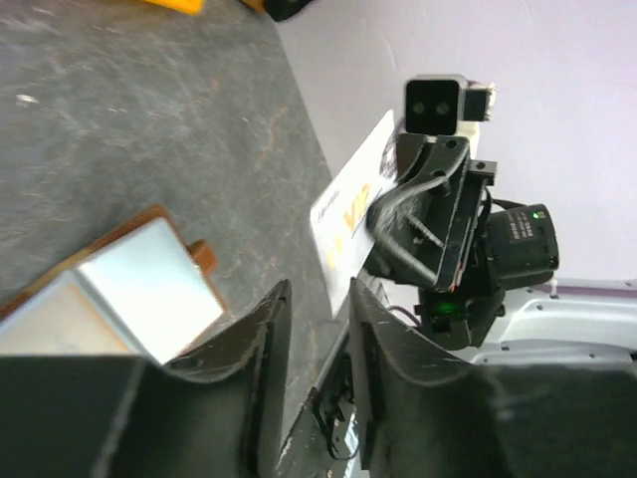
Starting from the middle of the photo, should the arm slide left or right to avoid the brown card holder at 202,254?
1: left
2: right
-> 2
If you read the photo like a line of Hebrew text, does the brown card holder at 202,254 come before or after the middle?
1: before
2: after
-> 2
